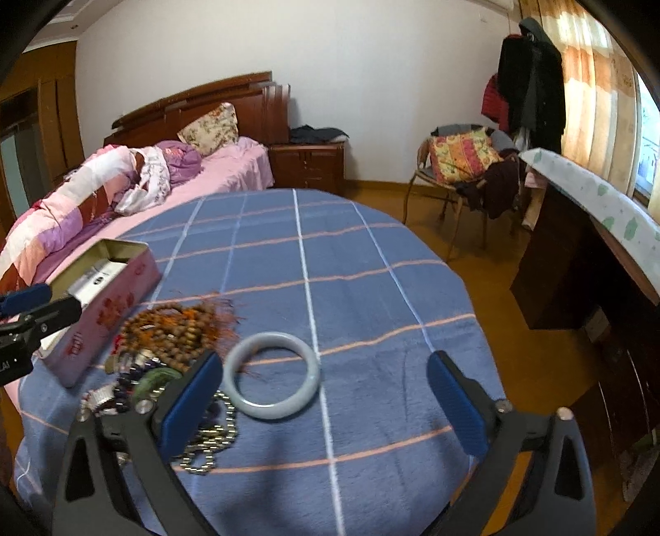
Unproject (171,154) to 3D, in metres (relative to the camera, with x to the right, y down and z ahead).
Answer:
(-0.793, -0.672, 1.043)

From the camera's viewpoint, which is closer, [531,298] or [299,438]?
[299,438]

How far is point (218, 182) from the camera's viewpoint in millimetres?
1075

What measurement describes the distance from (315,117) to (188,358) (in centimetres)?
209.7

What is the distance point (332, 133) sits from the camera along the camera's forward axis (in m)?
1.657

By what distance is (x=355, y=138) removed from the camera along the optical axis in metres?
1.837

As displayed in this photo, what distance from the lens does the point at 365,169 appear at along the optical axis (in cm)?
201.5

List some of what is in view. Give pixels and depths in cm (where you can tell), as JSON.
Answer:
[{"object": "chair", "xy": [420, 155], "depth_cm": 128.9}, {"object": "dark desk", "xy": [578, 256]}, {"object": "open pink tin box", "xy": [103, 305]}, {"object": "pale jade bangle", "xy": [272, 375]}]

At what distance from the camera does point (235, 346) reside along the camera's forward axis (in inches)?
8.06

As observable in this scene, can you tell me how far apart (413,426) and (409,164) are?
223.3cm

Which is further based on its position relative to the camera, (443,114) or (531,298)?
(443,114)

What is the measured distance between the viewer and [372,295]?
0.242 metres

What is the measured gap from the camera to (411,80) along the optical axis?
4.727 feet

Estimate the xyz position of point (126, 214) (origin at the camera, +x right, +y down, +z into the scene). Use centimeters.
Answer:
(-85.8, -29.6, 83.5)

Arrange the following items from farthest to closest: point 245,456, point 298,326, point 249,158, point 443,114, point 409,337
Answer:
point 443,114
point 249,158
point 298,326
point 409,337
point 245,456

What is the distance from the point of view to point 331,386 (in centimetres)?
17.4

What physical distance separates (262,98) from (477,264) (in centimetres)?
185.1

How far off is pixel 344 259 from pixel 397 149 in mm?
2010
